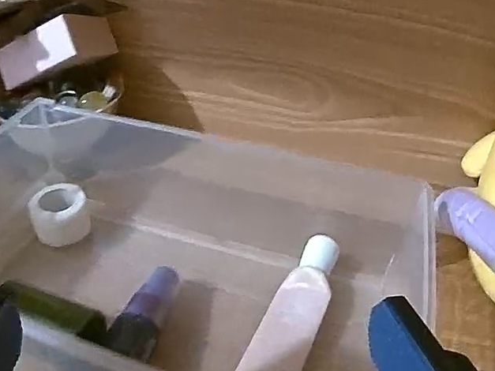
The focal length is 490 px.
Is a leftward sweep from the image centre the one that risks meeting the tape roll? Yes
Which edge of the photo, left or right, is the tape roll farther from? Right
